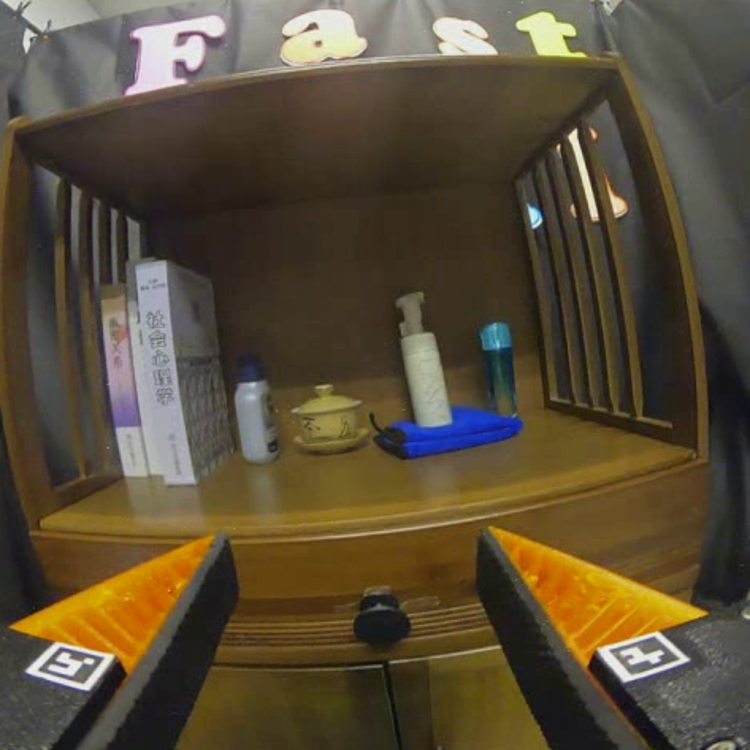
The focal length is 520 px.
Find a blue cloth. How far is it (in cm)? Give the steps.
Pixel: (478, 427)
Edges: (378, 443), (511, 417)
Apparent span = sqrt((511 - 378)^2 + (443 - 417)^2) = 136 px
Physical span: about 14.2 cm
Distance from the camera = focal length * physical span / apparent span = 520 * 14.2 / 136 = 54.3 cm
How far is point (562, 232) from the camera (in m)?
0.537
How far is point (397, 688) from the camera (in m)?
0.275
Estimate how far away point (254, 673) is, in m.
0.284
